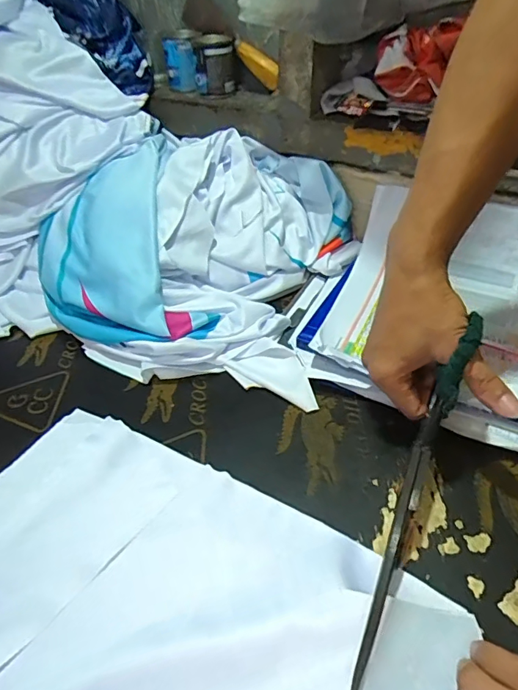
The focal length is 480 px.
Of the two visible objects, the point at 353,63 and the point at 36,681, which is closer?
the point at 36,681

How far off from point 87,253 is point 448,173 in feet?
1.282

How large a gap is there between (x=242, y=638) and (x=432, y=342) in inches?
9.51

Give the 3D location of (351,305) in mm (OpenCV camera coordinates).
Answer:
(100, -43, 520)

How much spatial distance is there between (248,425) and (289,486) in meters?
0.074

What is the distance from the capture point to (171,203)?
0.551 meters

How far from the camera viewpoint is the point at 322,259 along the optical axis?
23.71 inches

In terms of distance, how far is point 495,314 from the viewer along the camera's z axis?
506mm

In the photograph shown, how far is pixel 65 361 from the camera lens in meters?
0.512

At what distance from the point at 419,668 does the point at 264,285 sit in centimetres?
40.5

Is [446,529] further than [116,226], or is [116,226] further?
[116,226]

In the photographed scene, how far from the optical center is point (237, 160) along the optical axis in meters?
0.584

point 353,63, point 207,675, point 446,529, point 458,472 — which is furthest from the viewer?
point 353,63

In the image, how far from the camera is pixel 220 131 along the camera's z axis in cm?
59.5

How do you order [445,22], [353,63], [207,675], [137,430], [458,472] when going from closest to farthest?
[207,675] < [458,472] < [137,430] < [445,22] < [353,63]

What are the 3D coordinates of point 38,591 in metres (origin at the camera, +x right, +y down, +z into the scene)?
(-0.152, 0.169, 0.329)

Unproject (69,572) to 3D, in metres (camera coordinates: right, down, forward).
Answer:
(-0.134, 0.161, 0.338)

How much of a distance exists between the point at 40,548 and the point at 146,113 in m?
0.539

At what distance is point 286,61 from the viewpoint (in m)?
0.536

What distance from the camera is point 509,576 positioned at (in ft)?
1.091

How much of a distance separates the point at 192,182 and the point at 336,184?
17.4 cm

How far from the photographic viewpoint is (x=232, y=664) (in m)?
0.292

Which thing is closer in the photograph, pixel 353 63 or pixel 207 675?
pixel 207 675
